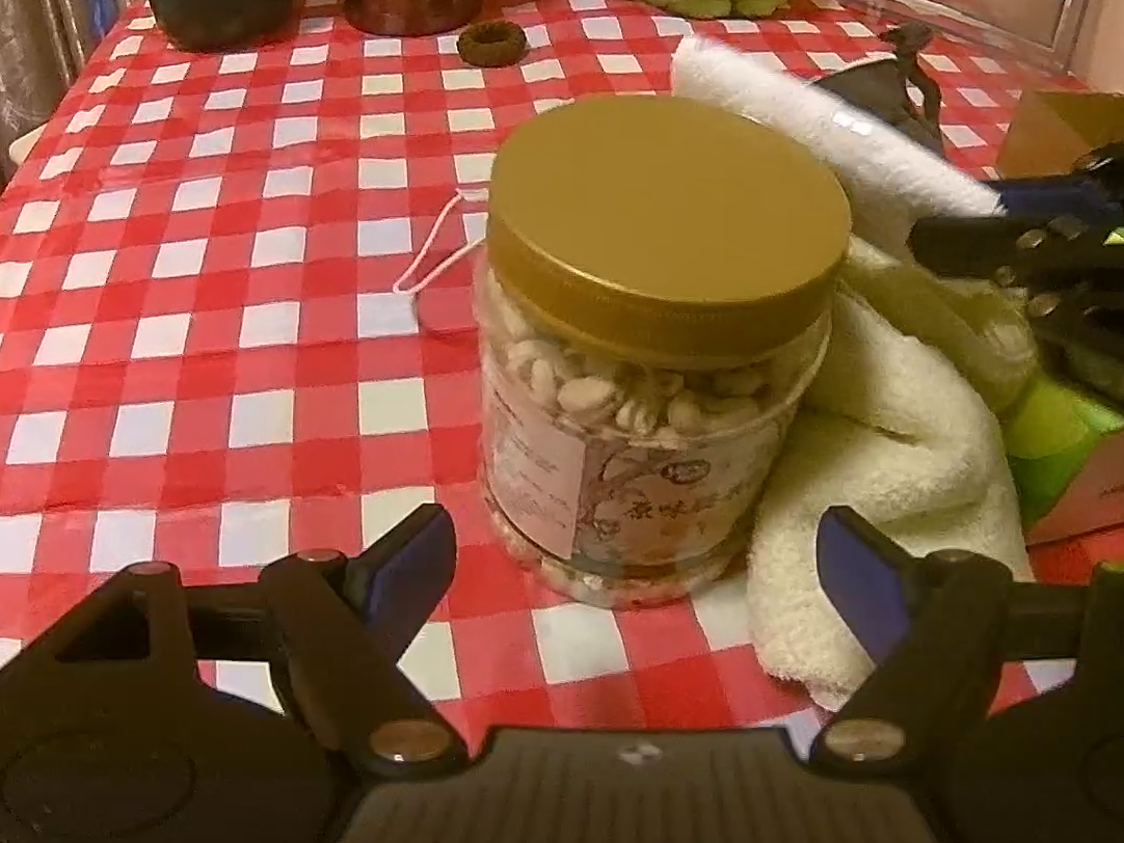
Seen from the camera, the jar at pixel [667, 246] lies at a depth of 6.7 inches.
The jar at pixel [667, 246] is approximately 3.4 inches in width.
